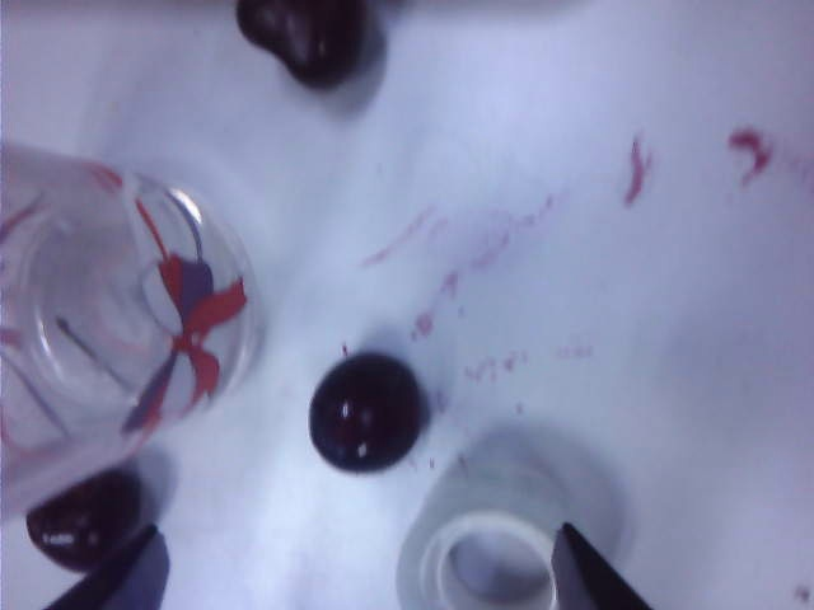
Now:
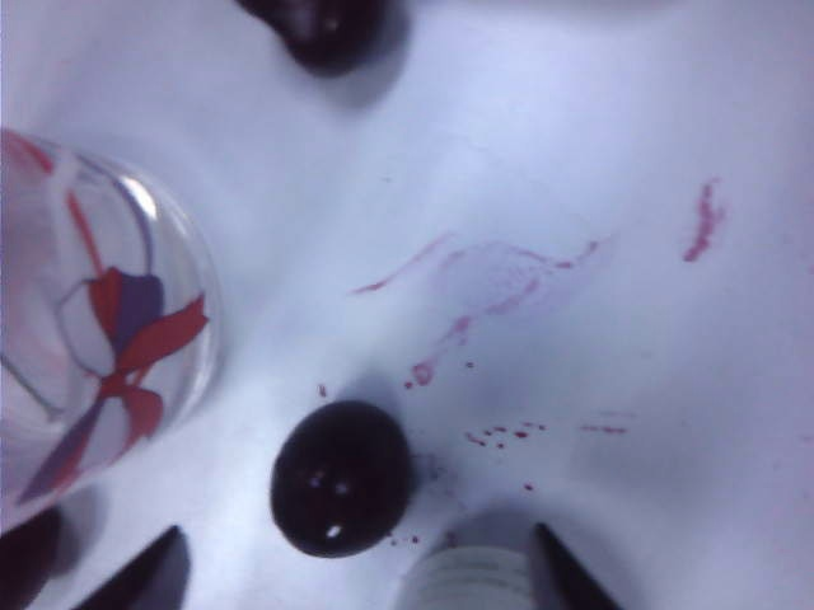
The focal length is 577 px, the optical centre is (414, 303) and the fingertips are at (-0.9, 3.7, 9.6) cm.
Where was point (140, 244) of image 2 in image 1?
[191, 239]
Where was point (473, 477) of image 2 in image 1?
[473, 405]
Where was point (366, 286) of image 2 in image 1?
[371, 257]
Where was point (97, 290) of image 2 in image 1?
[165, 270]
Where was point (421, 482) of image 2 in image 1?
[431, 415]
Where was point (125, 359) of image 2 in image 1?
[189, 323]
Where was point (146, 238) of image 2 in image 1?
[196, 234]
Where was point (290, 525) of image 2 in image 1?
[328, 447]
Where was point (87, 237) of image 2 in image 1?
[154, 231]
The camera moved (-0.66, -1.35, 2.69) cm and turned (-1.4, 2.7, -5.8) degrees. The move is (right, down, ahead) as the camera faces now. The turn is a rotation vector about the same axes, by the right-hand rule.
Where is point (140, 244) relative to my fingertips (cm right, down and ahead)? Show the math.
Match in image 1: (191, 239)
Lens distortion: small
With the camera's turn undone = (191, 239) rotated by (1.4, -2.7, 5.8) degrees = (167, 199)
Disparity in y = 199 − 244 = -45 px
Pixels from centre = 199 − 303 = -104 px
Depth = (focal length × move down − pixels from centre × move ahead) / disparity = (577 × (-1.35) − (-104) × 2.69) / (-45) = (-778.95 − (-279.76)) / (-45) = -499.19 / (-45) = 11.1 cm
Right of the camera = (x − centre x) × depth / focal length = (140 − 414) × 11.1 / 577 = -5.3 cm
Down from the camera = (y − centre y) × depth / focal length = (244 − 303) × 11.1 / 577 = -1.1 cm
From the fingertips = (right, down, depth) − fingertips = (-5.3, -1.1, 11.1) − (-0.9, 3.7, 9.6) = (-4.4, -4.8, 1.5) cm
Between the fingers? no
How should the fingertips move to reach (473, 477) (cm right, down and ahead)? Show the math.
Match in image 1: (473, 405)
Lens distortion: small
With the camera's turn undone = (473, 405) rotated by (1.4, -2.7, 5.8) degrees = (436, 394)
Disparity in y = 394 − 477 = -83 px
Pixels from centre = 394 − 303 = 91 px
Depth = (focal length × move down − pixels from centre × move ahead) / disparity = (577 × (-1.35) − 91 × 2.69) / (-83) = (-778.95 − 244.79) / (-83) = -1023.74 / (-83) = 12.3 cm
Right of the camera = (x − centre x) × depth / focal length = (473 − 414) × 12.3 / 577 = 1.3 cm
Down from the camera = (y − centre y) × depth / focal length = (477 − 303) × 12.3 / 577 = 3.7 cm
From the fingertips = (right, down, depth) − fingertips = (1.3, 3.7, 12.3) − (-0.9, 3.7, 9.6) = (2.2, 0.0, 2.7) cm
Between the fingers? no
